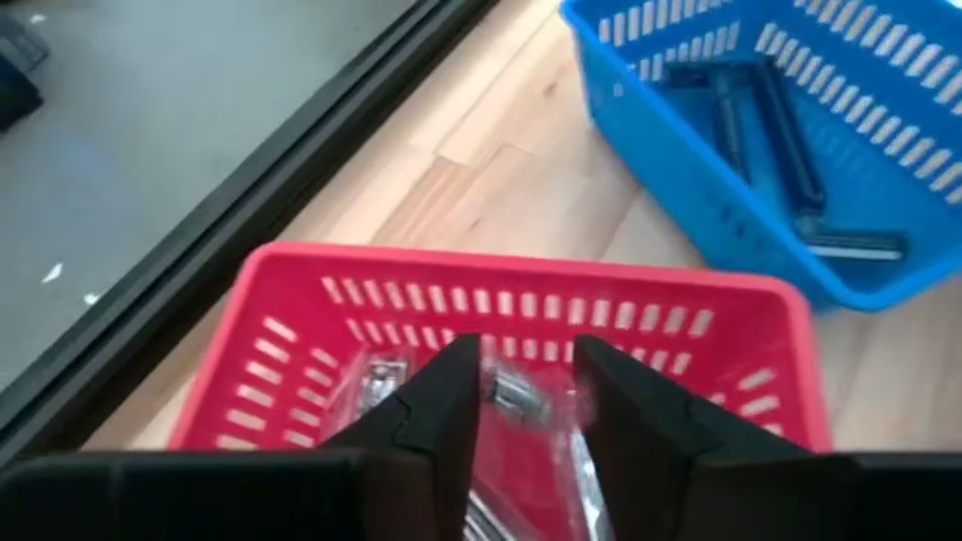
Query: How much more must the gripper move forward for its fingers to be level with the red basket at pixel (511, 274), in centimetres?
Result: 2.9 cm.
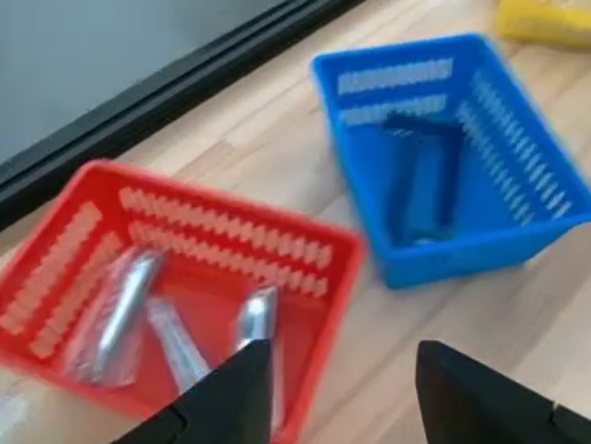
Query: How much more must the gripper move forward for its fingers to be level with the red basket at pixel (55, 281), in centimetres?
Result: 15.0 cm.
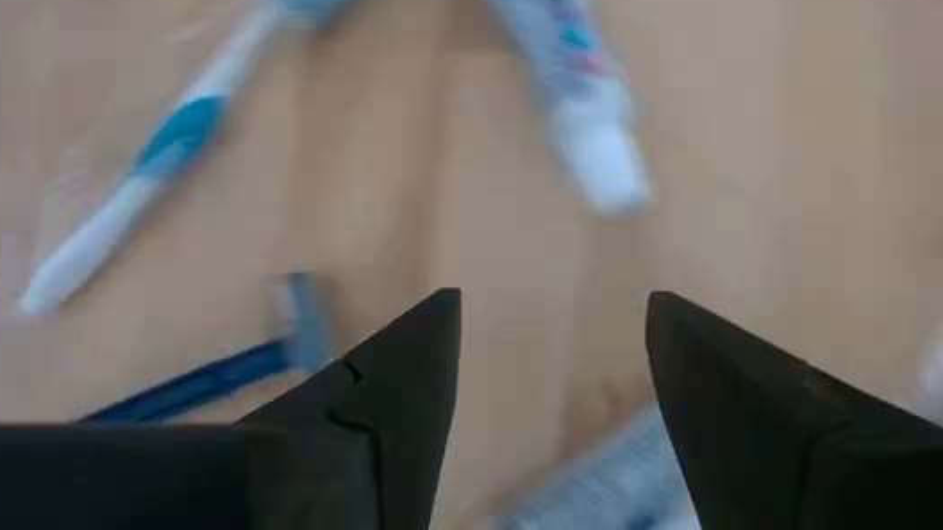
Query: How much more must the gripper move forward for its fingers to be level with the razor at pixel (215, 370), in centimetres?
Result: 4.7 cm.
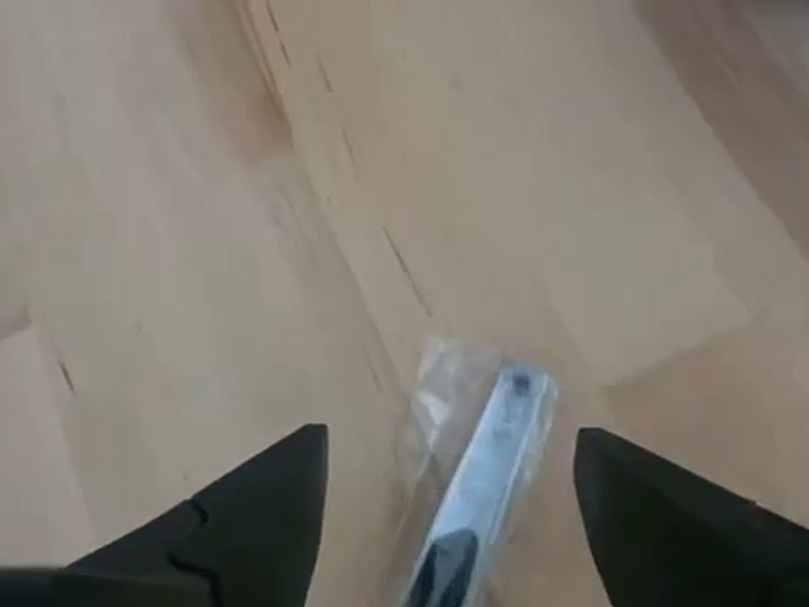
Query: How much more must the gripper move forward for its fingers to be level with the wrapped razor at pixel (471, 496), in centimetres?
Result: 3.0 cm.
